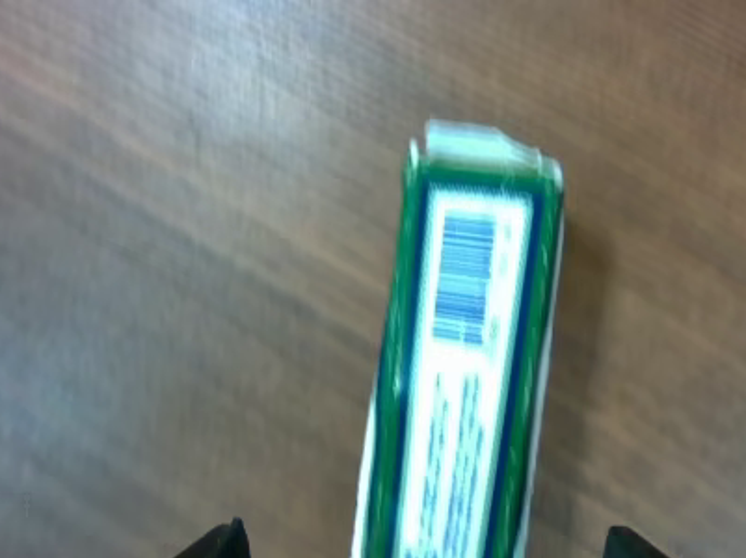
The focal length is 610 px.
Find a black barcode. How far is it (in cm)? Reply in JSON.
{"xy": [469, 231], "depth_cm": 10.4}
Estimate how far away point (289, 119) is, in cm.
13.9
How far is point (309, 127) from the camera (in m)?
0.14
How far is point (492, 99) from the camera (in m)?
0.13
